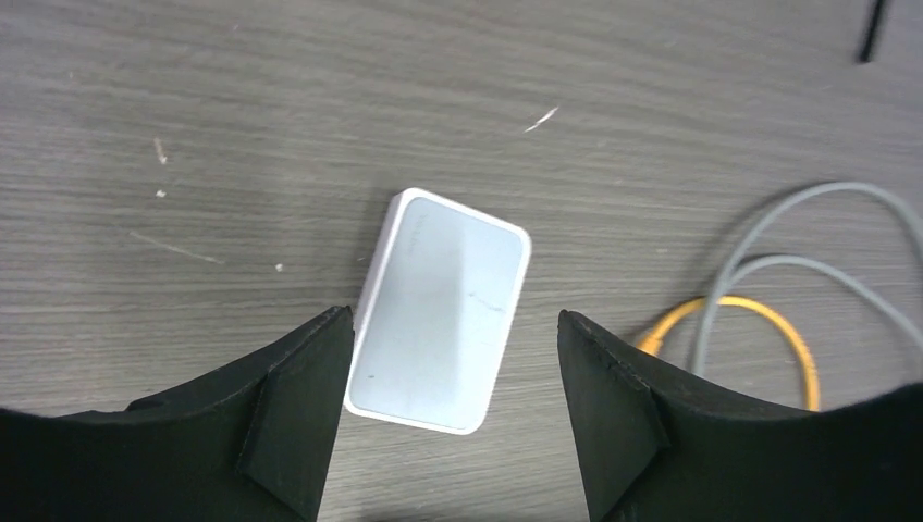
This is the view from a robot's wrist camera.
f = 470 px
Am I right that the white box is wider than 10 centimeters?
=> No
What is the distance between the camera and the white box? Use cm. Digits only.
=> 21.7
